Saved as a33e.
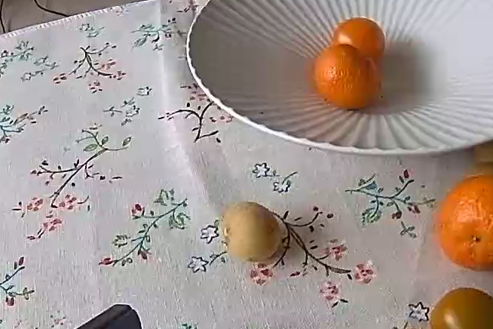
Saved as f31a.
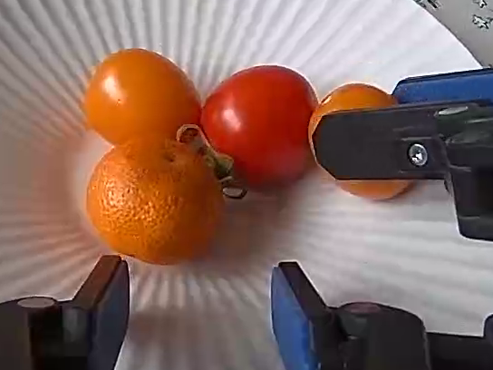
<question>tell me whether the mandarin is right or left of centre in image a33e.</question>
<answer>right</answer>
